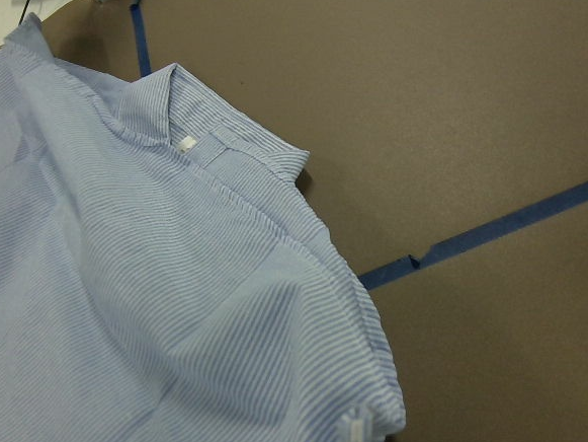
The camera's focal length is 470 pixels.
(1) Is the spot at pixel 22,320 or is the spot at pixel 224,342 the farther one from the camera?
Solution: spot at pixel 22,320
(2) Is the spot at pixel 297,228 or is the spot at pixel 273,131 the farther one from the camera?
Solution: spot at pixel 273,131
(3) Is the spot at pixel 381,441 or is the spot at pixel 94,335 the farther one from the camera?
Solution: spot at pixel 94,335
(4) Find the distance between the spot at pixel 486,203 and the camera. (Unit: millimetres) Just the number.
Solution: 247
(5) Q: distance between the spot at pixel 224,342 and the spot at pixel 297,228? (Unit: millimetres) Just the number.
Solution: 79
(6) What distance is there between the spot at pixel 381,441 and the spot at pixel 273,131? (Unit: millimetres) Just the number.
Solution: 212
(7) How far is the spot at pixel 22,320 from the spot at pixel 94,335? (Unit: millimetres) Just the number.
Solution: 61
